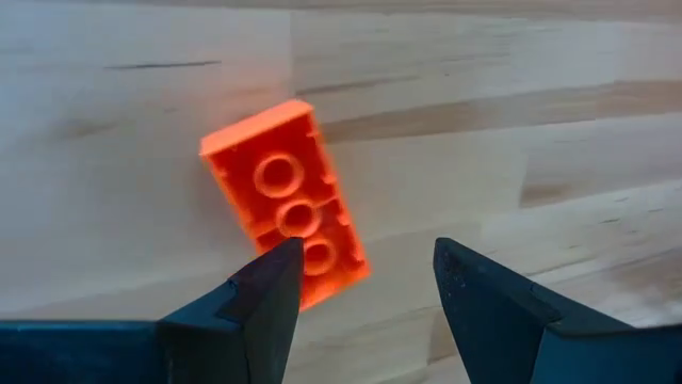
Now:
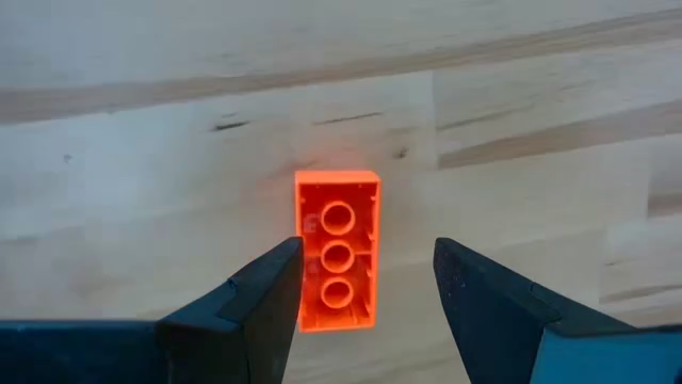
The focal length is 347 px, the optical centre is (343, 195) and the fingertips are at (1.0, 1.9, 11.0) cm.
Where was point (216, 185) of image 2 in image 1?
out of view
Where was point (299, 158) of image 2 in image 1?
[94, 120]
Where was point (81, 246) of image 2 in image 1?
out of view
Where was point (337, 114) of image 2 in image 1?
[147, 59]
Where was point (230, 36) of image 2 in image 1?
out of view
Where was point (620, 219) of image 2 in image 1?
[497, 209]
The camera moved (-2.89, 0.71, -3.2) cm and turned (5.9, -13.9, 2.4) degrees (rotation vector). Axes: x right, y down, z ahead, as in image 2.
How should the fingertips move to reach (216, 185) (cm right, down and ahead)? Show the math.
In image 1: out of view, so can't triangulate
Estimated depth: about 14.4 cm
Right of the camera = (x - centre x) * depth / focal length = (216 - 343) * 14.4 / 347 = -5.3 cm
Down from the camera = (y - centre y) * depth / focal length = (185 - 195) * 14.4 / 347 = -0.4 cm
Offset = (right, down, depth) - fingertips = (-5.3, -0.4, 14.4) - (1.0, 1.9, 11.0) = (-6.3, -2.3, 3.4) cm
Between the fingers? no
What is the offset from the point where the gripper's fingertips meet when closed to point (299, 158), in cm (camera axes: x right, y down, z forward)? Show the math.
In image 1: (94, 120)
Lens distortion: small
Without the rotation = (94, 120) rotated by (-5.9, 13.9, -2.4) degrees = (205, 171)
Parallax in x = 205 - 299 = -94 px
Pixels from centre = 205 - 343 = -138 px
Depth = (focal length * move right - pixels from centre * move ahead) / parallax = (347 * (-2.89) - (-138) * (-3.2)) / (-94) = (-1002.83 - 441.6) / (-94) = -1444.43 / (-94) = 15.4 cm
Right of the camera = (x - centre x) * depth / focal length = (299 - 343) * 15.4 / 347 = -2.0 cm
Down from the camera = (y - centre y) * depth / focal length = (158 - 195) * 15.4 / 347 = -1.6 cm
Offset = (right, down, depth) - fingertips = (-2.0, -1.6, 15.4) - (1.0, 1.9, 11.0) = (-3.0, -3.5, 4.4) cm
Between the fingers? no
